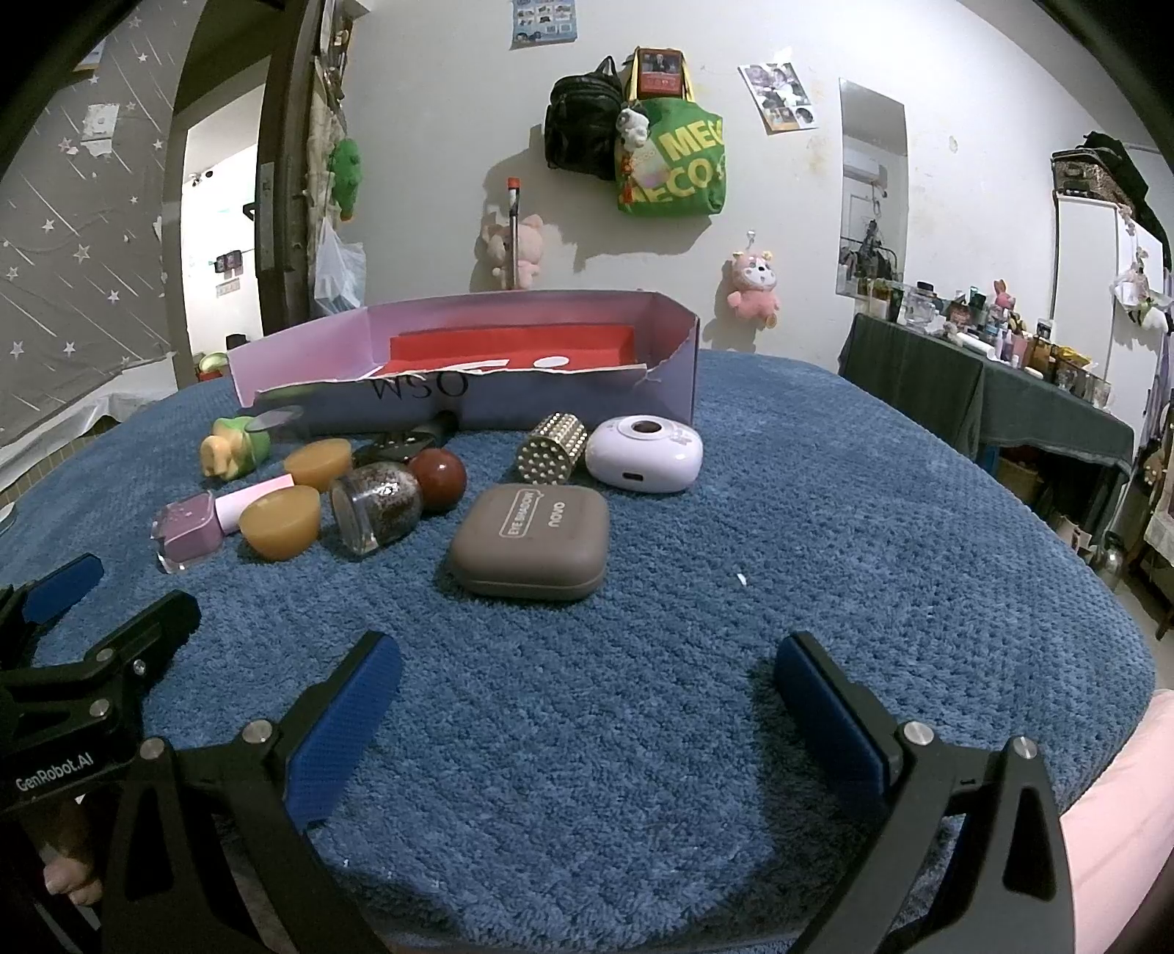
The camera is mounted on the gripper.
Operator: If the pink cap at [230, 505] tows the red ball at [438, 468] behind it, which way is the pair heading in the image, left or right?
[a] left
[b] right
Robot: [a] left
Operator: A hand reaching in from which edge of the photo is more likely to knock the pink cap at [230, 505], right or left?
[a] right
[b] left
Robot: [b] left
Operator: If a hand at the photo's centre reaches for the pink cardboard box at [323, 365], does it go left or right?
[a] right
[b] left
Robot: [b] left
